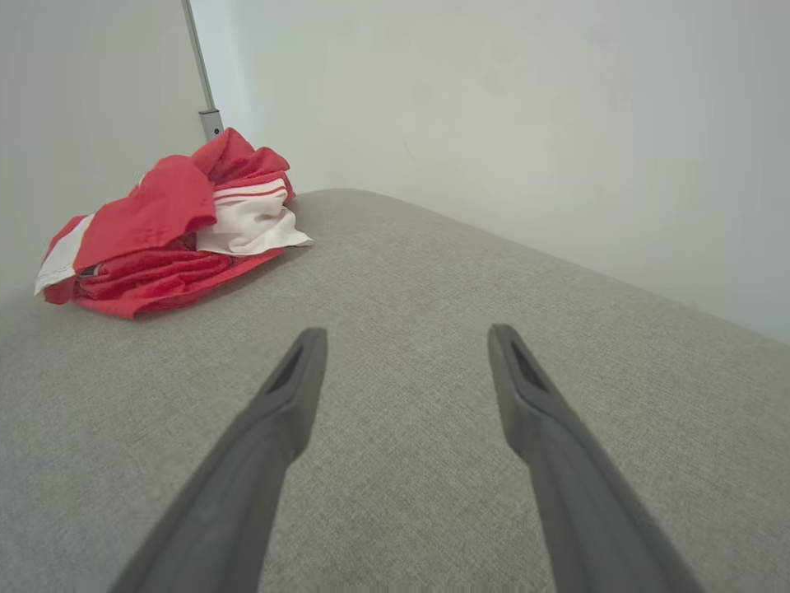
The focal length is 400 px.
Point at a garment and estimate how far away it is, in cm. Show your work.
Pixel: (123, 264)
Edges: (45, 297), (285, 176)
Span in pixels = √((285 - 45)² + (297 - 176)²) = 269 px
Physical span ≈ 21.6 cm
Distance from the camera = focal length × physical span / span in pixels = 400 × 21.6 / 269 = 32.1 cm
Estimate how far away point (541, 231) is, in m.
0.551
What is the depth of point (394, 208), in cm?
46.8
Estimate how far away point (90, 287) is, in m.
0.303
